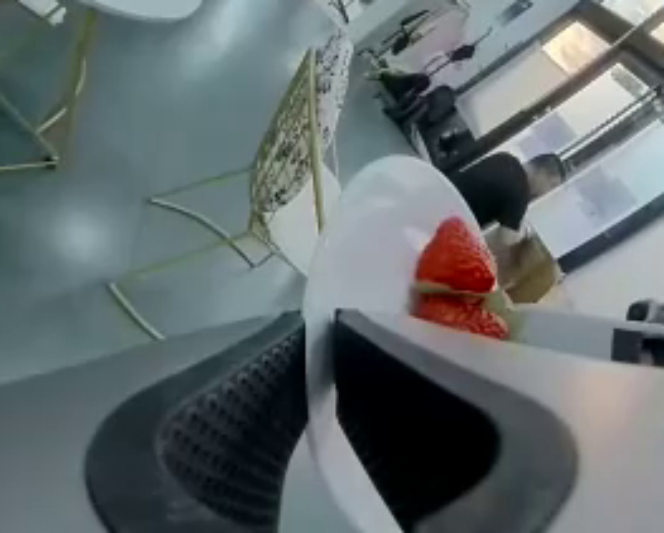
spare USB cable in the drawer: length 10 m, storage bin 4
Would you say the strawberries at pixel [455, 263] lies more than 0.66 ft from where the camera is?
No
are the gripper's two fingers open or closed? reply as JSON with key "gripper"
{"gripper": "closed"}
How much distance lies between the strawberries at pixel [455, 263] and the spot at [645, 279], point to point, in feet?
11.5
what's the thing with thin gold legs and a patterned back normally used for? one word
Sitting
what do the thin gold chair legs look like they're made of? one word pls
Metal
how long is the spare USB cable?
The spare USB cable is 10 m long.
